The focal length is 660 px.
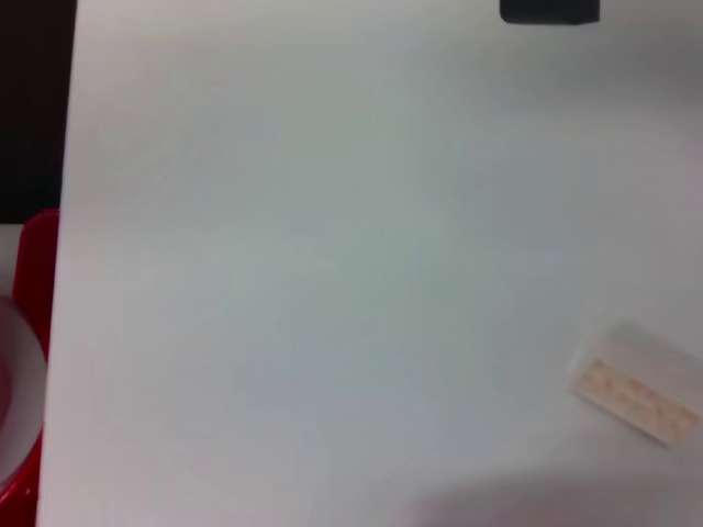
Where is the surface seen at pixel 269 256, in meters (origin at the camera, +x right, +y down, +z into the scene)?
(-0.028, -0.003, 0.209)

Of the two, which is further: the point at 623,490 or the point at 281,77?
the point at 281,77

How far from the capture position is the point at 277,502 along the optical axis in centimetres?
19.2

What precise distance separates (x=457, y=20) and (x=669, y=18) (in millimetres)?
69

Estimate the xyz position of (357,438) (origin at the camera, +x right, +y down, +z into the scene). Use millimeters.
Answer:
(0, 50, 195)

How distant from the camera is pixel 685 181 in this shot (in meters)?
0.208

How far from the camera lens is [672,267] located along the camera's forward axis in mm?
202

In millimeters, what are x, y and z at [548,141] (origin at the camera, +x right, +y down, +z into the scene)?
(61, -40, 213)

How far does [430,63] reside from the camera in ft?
0.726

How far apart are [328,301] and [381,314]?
0.017 metres

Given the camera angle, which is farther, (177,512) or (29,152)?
(29,152)

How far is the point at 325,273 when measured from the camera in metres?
0.207

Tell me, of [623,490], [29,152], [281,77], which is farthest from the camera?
[29,152]

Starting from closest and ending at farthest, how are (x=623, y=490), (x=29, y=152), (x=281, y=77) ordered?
(x=623, y=490), (x=281, y=77), (x=29, y=152)

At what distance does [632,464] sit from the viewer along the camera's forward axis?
190mm

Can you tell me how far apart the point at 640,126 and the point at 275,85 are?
0.119 meters

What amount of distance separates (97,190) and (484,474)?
0.490 ft

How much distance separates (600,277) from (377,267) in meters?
0.067

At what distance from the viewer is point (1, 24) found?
0.746 meters

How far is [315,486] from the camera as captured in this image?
0.631 ft

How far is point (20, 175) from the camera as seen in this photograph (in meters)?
0.787

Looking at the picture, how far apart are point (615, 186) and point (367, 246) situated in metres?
0.079
